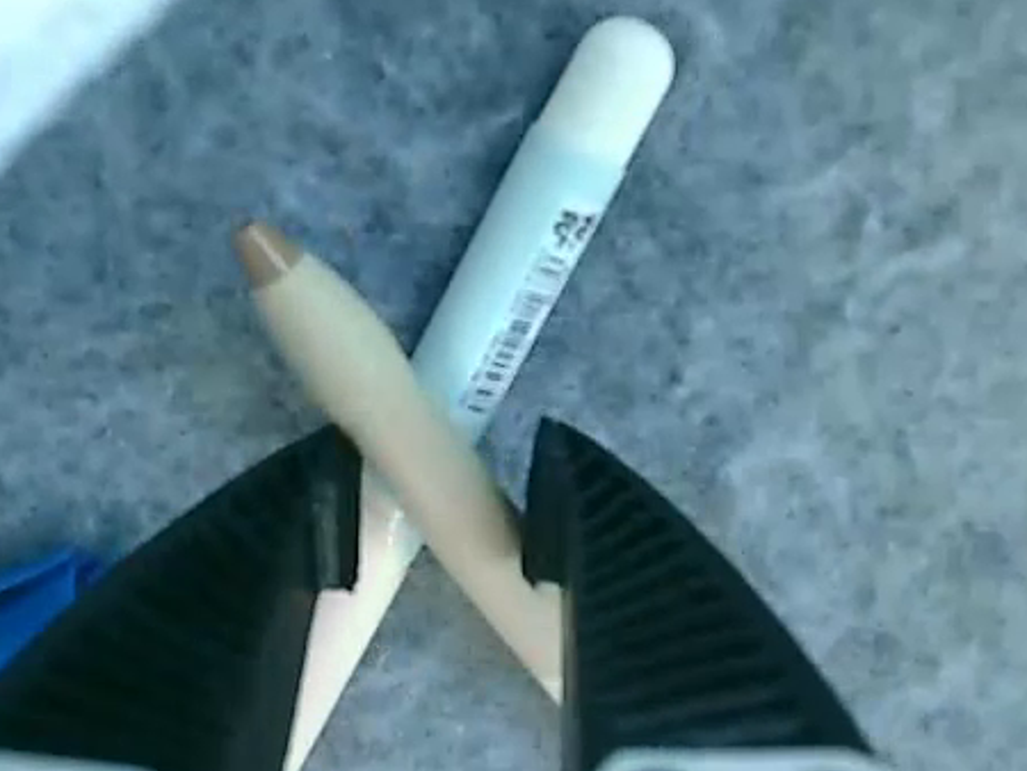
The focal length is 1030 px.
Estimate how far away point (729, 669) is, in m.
0.09
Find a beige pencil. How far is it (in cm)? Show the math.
Position in the image: (370, 366)
Opposite edges: (381, 475), (451, 423)
Apparent size = sqrt((451 - 381)^2 + (475 - 423)^2) = 87 px
Real size: about 1.1 cm
Depth = focal length * real size / apparent size = 1030 * 1.1 / 87 = 13.0 cm
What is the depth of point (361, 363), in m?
0.12
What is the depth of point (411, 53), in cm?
12.3
